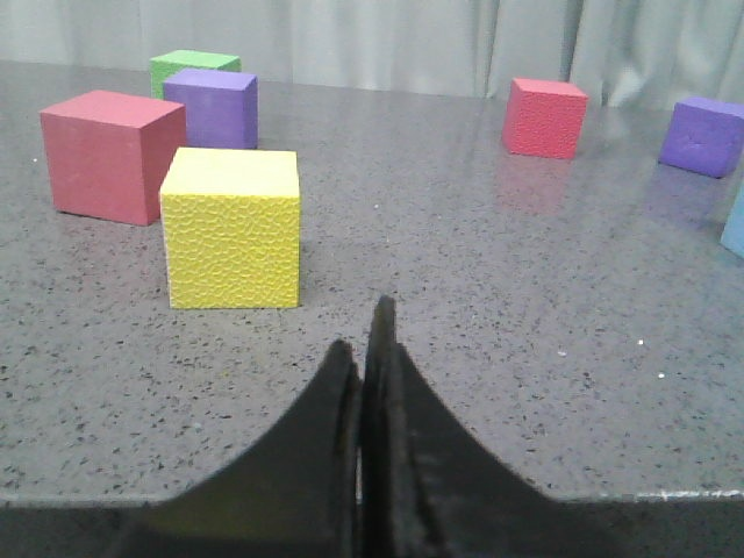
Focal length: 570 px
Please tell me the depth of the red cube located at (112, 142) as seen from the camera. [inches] 13
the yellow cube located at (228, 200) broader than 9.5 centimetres No
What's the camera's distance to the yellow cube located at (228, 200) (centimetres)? 25
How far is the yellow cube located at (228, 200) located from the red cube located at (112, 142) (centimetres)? 12
